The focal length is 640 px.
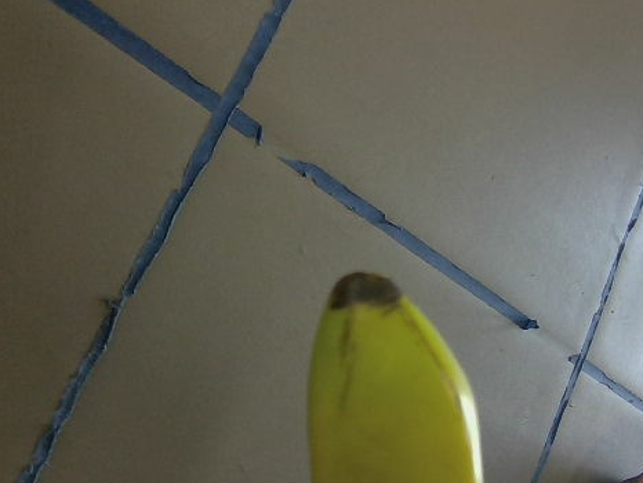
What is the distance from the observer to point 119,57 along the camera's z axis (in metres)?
0.295

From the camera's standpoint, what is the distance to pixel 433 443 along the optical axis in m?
0.136

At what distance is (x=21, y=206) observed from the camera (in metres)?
0.280

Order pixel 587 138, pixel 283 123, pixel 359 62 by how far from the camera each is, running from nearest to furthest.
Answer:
pixel 283 123, pixel 359 62, pixel 587 138

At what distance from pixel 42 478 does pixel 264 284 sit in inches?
5.49

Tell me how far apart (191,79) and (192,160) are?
0.039 m

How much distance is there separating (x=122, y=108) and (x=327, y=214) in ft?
0.423

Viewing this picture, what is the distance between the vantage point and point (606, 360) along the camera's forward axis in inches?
22.71

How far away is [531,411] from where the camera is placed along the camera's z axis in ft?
1.699

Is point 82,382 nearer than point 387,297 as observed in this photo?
No

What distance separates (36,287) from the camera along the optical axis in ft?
0.942

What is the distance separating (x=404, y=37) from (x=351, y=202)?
0.107 metres

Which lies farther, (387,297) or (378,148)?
(378,148)

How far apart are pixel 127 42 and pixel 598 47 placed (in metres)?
0.384

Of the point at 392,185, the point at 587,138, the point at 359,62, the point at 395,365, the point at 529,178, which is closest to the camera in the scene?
the point at 395,365

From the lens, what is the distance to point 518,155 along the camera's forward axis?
0.468 meters

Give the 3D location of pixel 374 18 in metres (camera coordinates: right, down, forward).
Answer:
(0.031, -0.131, 0.375)

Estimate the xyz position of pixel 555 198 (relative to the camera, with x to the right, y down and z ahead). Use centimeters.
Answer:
(18.6, -3.5, 50.2)

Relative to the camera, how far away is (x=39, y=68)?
0.277 meters

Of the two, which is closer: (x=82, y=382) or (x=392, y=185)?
(x=82, y=382)

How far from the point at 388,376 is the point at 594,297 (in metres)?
0.470

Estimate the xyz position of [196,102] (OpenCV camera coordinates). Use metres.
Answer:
(-0.061, -0.068, 0.319)

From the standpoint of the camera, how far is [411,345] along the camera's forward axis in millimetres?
139
